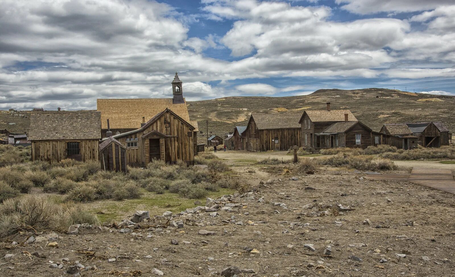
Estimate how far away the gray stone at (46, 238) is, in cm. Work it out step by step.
Endpoints: (35, 239), (58, 236)
Physical size ≈ 38.9 cm
Apparent size = √((58 − 35)² + (239 − 236)²) = 23 px
Focal length ≈ 370 px
Distance from the camera = focal length × physical size / apparent size = 370 × 38.9 / 23 = 625.8 cm
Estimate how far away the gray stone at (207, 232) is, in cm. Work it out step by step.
Endpoints: (197, 231), (215, 233)
Physical size ≈ 34.4 cm
Apparent size = √((215 − 197)² + (233 − 231)²) = 18 px
Distance from the camera = focal length × physical size / apparent size = 370 × 34.4 / 18 = 707.1 cm
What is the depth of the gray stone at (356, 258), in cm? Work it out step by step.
Endpoints: (349, 256), (362, 260)
Physical size ≈ 20.7 cm
Apparent size = √((362 − 349)² + (260 − 256)²) = 14 px
Distance from the camera = focal length × physical size / apparent size = 370 × 20.7 / 14 = 547.1 cm
